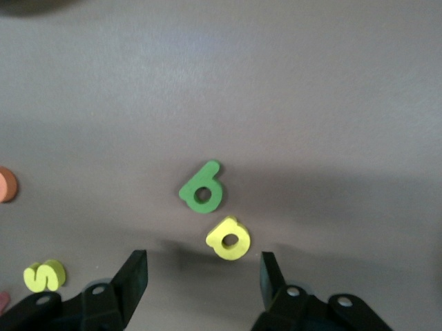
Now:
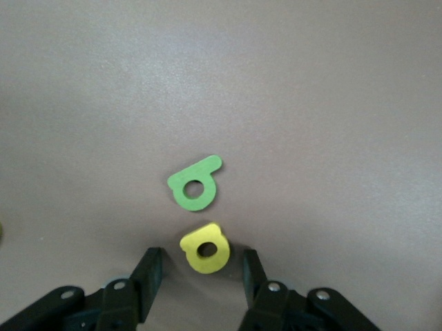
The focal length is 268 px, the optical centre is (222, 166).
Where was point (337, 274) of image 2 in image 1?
[348, 230]
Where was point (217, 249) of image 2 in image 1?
[238, 238]
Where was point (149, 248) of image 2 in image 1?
[182, 251]
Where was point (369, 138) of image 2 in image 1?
[348, 102]
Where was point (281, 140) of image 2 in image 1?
[266, 129]
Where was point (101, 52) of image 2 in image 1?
[87, 100]
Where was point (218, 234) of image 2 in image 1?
[235, 225]
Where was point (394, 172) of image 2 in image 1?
[379, 126]
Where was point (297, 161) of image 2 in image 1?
[286, 143]
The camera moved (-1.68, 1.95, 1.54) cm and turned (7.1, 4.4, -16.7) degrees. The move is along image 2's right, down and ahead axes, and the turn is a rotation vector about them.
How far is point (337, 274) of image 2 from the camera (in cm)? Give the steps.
In image 1: (348, 230)
Lens distortion: small
Without the rotation = (348, 230) rotated by (-7.1, -4.4, 16.7) degrees = (300, 295)
Parallax in x = 300 - 337 = -37 px
Pixels from centre = 300 - 222 = 78 px
Depth = (focal length × move right - pixels from centre × move ahead) / parallax = (268 × (-1.68) - 78 × 1.54) / (-37) = (-450.24 - 120.12) / (-37) = -570.36 / (-37) = 15.4 cm
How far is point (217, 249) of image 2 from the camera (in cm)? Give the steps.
In image 1: (238, 238)
Lens distortion: small
Without the rotation = (238, 238) rotated by (-7.1, -4.4, 16.7) degrees = (191, 273)
Parallax in x = 191 - 217 = -26 px
Pixels from centre = 191 - 222 = -31 px
Depth = (focal length × move right - pixels from centre × move ahead) / parallax = (268 × (-1.68) - (-31) × 1.54) / (-26) = (-450.24 - (-47.74)) / (-26) = -402.5 / (-26) = 15.5 cm
